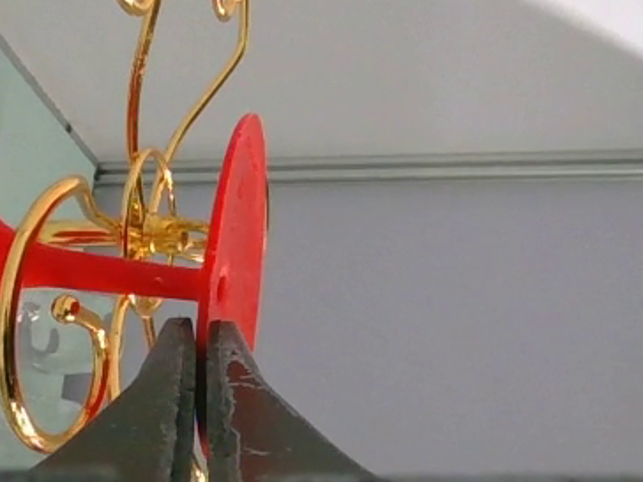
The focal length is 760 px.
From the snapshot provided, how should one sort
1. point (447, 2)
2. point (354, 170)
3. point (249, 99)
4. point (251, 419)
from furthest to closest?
point (354, 170) → point (249, 99) → point (447, 2) → point (251, 419)

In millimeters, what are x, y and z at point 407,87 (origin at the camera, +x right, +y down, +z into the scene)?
(93, -174, 881)

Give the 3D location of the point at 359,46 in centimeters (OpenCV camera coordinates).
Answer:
(3.6, -20.3, 80.8)

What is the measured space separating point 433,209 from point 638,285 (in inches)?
10.21

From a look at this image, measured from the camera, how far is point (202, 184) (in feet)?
3.513

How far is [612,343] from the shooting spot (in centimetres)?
95.5

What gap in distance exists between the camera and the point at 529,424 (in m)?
0.931

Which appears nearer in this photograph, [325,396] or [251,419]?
[251,419]

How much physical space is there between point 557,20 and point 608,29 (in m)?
0.053

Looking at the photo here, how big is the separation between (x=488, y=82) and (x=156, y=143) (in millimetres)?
430

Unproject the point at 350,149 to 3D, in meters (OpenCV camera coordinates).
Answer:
(0.034, -0.122, 1.023)

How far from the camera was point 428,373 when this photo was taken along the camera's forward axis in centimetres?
96.1

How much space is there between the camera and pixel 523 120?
3.104ft

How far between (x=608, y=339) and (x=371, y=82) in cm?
41.9

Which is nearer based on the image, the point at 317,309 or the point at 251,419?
the point at 251,419

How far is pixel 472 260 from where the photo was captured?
1.006 meters

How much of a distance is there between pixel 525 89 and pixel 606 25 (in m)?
0.124

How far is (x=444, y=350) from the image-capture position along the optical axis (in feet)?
3.179

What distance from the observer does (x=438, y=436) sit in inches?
36.72

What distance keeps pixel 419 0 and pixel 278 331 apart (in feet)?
1.495

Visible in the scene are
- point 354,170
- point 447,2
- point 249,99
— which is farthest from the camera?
point 354,170

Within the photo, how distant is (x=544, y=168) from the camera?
3.351 ft
